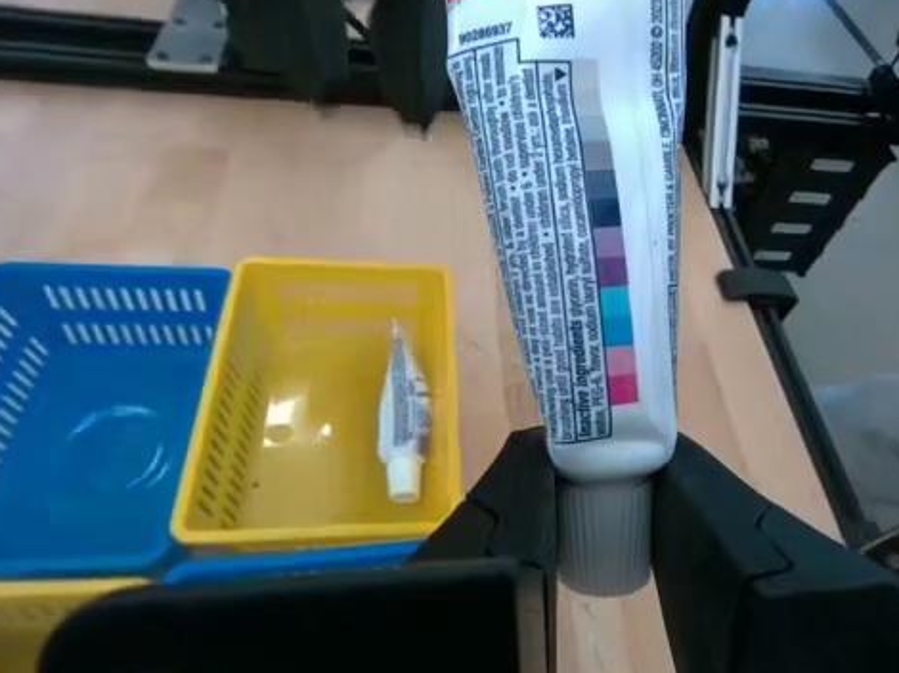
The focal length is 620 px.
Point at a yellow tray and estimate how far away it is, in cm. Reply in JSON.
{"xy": [243, 390], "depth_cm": 31.2}
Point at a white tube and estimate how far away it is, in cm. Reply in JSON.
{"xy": [569, 218], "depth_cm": 7.7}
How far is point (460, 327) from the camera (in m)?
0.393
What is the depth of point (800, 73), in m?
0.616
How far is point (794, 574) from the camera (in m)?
0.059
